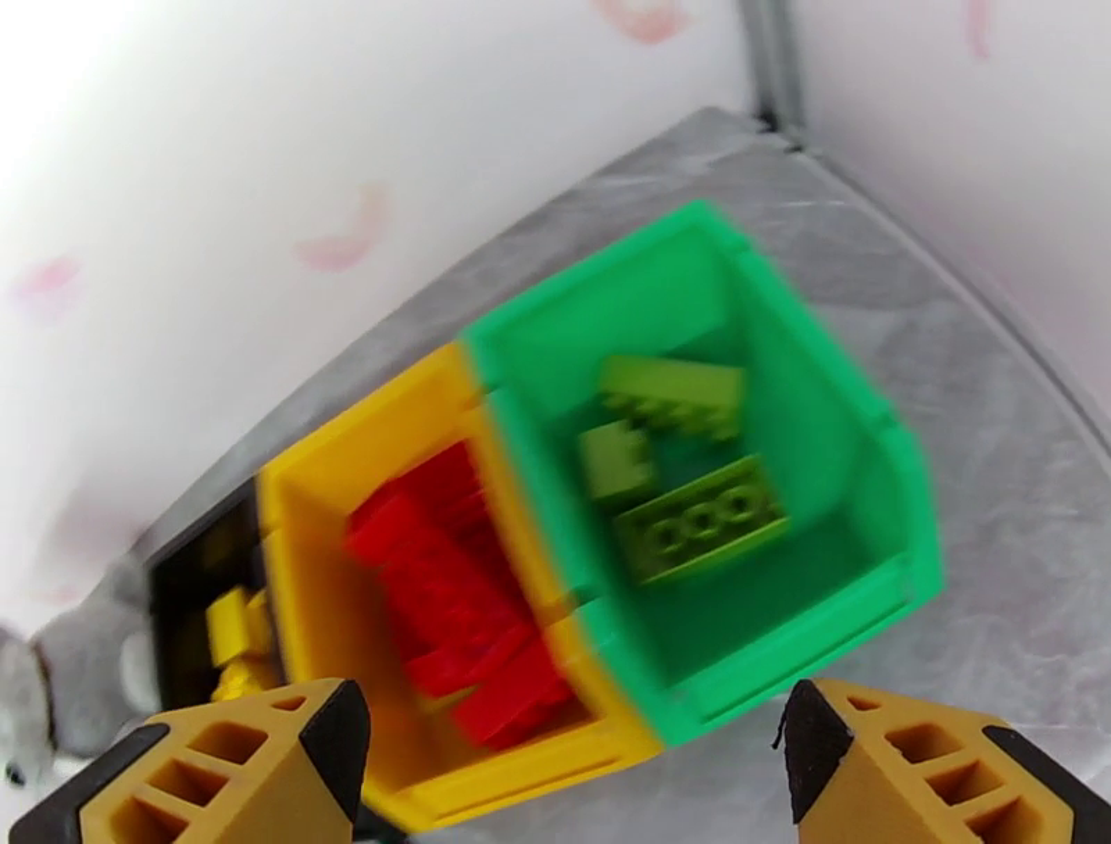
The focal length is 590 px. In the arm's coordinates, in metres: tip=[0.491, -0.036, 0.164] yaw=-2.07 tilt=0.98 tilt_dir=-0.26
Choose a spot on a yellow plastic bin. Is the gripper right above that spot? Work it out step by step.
Yellow plastic bin: pixel (583, 743)
Going straight down, the gripper lands at: (683, 703)
Gap right in the picture ≈ -0.038 m
Gap up in the picture ≈ -0.014 m
Picture right, in the arm's axes = (cos(yaw), sin(yaw)) = (cos(-2.07), sin(-2.07)) = (-0.479, -0.878)
Picture up, in the arm's axes = (-sin(yaw), cos(yaw)) = (0.878, -0.479)
Move = gap right · picture right + gap up · picture up = -0.038 · (-0.479, -0.878) + (-0.014) · (0.878, -0.479) = (0.006, 0.040) m
Goal = tip + move = (0.491, -0.036) + (0.006, 0.040) = (0.497, 0.004) m
Distance to move = √(0.006² + 0.040²) = 0.040 m
Lined up (within 0.02 m)? 0.040 ≥ 0.02, so no
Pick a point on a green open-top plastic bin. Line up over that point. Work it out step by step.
Green open-top plastic bin: pixel (700, 648)
Going straight down, the gripper lands at: (683, 703)
Gap right in the picture ≈ 0.001 m
Gap up in the picture ≈ 0.022 m
Picture right, in the arm's axes = (cos(yaw), sin(yaw)) = (cos(-2.07), sin(-2.07)) = (-0.479, -0.878)
Picture up, in the arm's axes = (-sin(yaw), cos(yaw)) = (0.878, -0.479)
Move = gap right · picture right + gap up · picture up = 0.001 · (-0.479, -0.878) + 0.022 · (0.878, -0.479) = (0.019, -0.011) m
Goal = tip + move = (0.491, -0.036) + (0.019, -0.011) = (0.510, -0.047) m
Distance to move = √(0.019² + (-0.011)²) = 0.022 m
Lined up to begin with (within 0.02 m)? 0.022 ≥ 0.02, so no
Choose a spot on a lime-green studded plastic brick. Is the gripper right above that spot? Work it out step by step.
Lime-green studded plastic brick: pixel (688, 397)
Going straight down, the gripper lands at: (683, 703)
Gap right in the picture ≈ 0.009 m
Gap up in the picture ≈ 0.123 m
Picture right, in the arm's axes = (cos(yaw), sin(yaw)) = (cos(-2.07), sin(-2.07)) = (-0.479, -0.878)
Picture up, in the arm's axes = (-sin(yaw), cos(yaw)) = (0.878, -0.479)
Move = gap right · picture right + gap up · picture up = 0.009 · (-0.479, -0.878) + 0.123 · (0.878, -0.479) = (0.104, -0.067) m
Goal = tip + move = (0.491, -0.036) + (0.104, -0.067) = (0.595, -0.103) m
Distance to move = √(0.104² + (-0.067)²) = 0.124 m
Lined up (within 0.02 m)? 0.124 ≥ 0.02, so no
